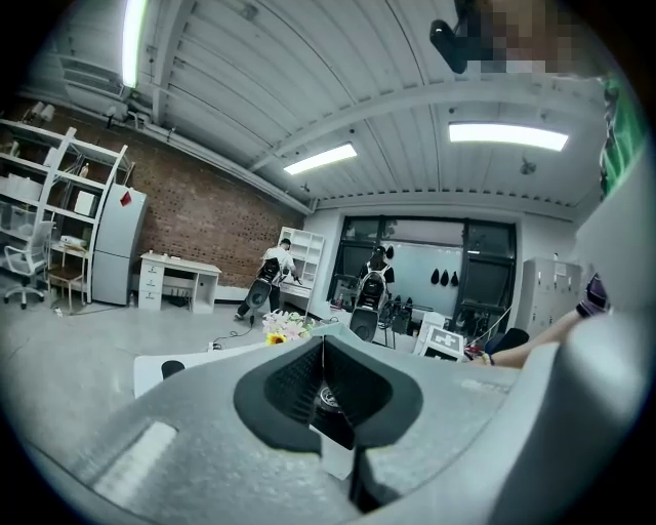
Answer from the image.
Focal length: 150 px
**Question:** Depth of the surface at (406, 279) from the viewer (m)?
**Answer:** About 2.84 metres.

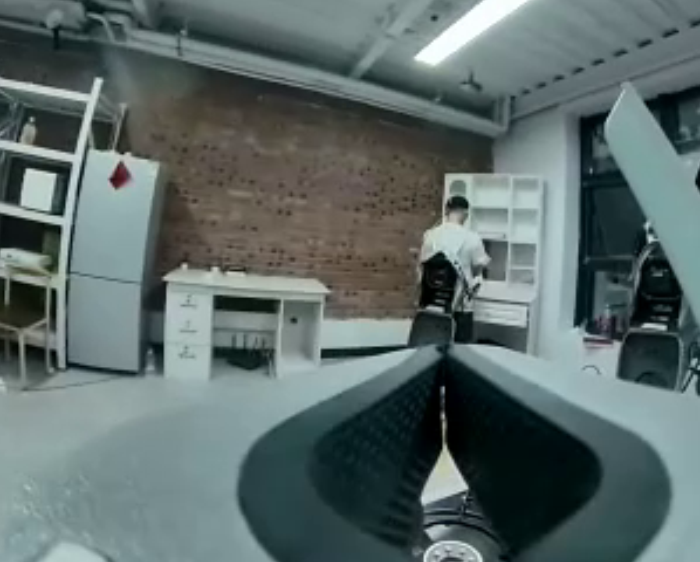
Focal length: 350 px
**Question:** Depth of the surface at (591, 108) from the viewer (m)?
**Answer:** About 2.60 metres.

